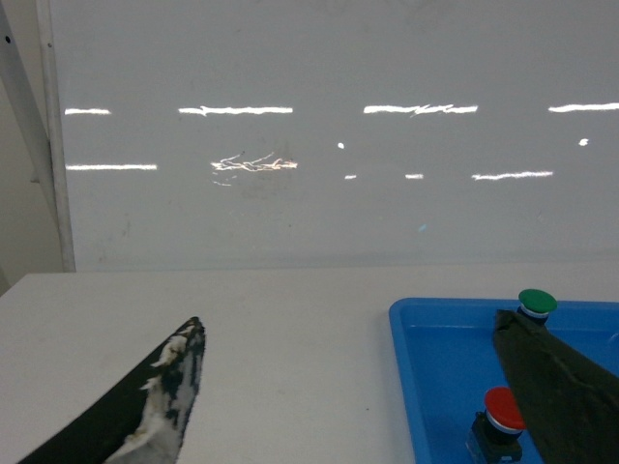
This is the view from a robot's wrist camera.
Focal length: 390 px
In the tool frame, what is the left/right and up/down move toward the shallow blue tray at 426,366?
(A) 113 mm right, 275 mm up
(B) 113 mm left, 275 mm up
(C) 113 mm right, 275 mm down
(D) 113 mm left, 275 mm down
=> (C) 113 mm right, 275 mm down
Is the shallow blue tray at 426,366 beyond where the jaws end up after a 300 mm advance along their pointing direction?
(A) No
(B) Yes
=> (A) No
